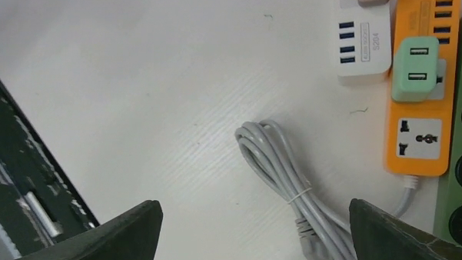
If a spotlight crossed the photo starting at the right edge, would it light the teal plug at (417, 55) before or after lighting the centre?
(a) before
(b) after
(a) before

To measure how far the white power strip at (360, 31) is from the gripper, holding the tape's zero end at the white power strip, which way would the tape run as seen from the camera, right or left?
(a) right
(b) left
(b) left

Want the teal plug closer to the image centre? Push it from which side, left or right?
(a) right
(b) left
(a) right

